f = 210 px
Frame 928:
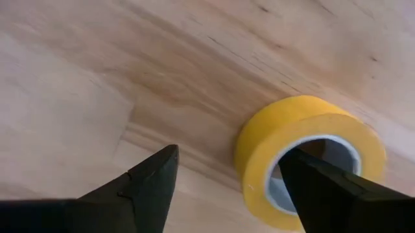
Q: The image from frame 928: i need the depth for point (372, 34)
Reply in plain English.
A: In camera coordinates, point (372, 34) has a depth of 0.093 meters.
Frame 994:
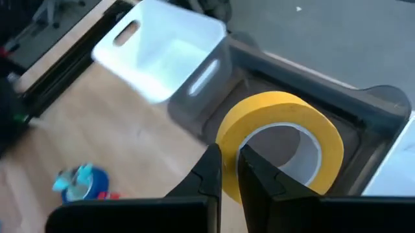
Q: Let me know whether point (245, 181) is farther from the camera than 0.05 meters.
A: Yes
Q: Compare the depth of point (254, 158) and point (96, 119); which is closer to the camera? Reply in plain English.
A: In this photo, of point (254, 158) and point (96, 119), the one closer to the camera is point (254, 158).
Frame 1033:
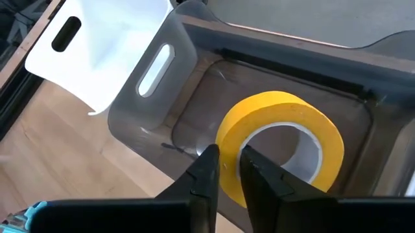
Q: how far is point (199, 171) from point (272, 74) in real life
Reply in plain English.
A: Going straight from point (272, 74) to point (199, 171) covers 0.169 meters.
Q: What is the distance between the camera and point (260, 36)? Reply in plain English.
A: From where the picture was taken, point (260, 36) is about 0.193 meters away.
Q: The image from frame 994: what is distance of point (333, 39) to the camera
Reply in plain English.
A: Looking through the camera, point (333, 39) is about 1.044 meters away.
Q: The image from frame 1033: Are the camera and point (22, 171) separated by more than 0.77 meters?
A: No
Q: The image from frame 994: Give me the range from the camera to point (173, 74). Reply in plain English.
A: The z-distance from the camera to point (173, 74) is 0.359 meters.
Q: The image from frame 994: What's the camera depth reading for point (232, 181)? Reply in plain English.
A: In camera coordinates, point (232, 181) has a depth of 0.102 meters.
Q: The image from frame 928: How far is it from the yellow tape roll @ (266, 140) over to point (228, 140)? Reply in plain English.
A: The 3D distance between the yellow tape roll @ (266, 140) and point (228, 140) comes to 0.030 meters.
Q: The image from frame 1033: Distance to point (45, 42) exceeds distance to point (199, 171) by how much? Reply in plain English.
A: The additional distance from the camera to point (45, 42), beyond point (199, 171), is 0.210 meters.
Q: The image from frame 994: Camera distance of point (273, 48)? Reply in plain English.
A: The distance from the camera to point (273, 48) is 1.102 meters.
